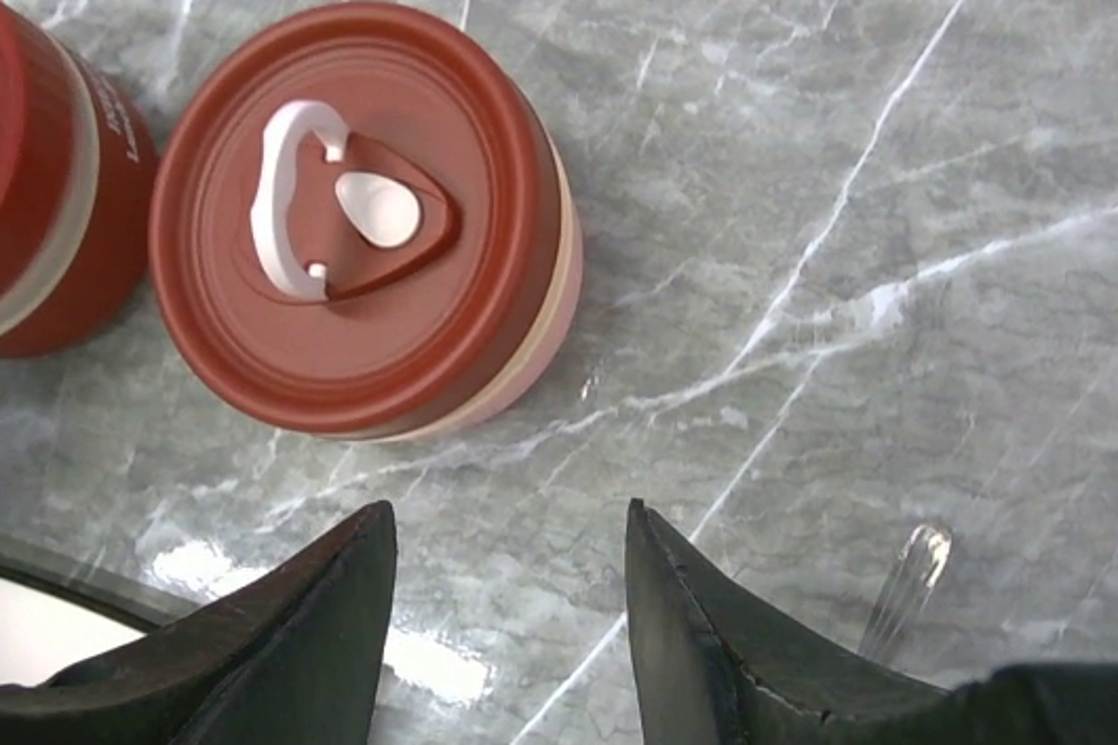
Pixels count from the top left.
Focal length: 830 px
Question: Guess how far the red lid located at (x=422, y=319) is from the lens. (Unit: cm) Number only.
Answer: 21.1

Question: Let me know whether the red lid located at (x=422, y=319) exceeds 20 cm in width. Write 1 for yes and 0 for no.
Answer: 0

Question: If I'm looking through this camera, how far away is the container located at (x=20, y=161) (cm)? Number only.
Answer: 23.6

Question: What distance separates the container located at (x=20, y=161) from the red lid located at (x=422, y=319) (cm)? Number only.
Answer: 13.2

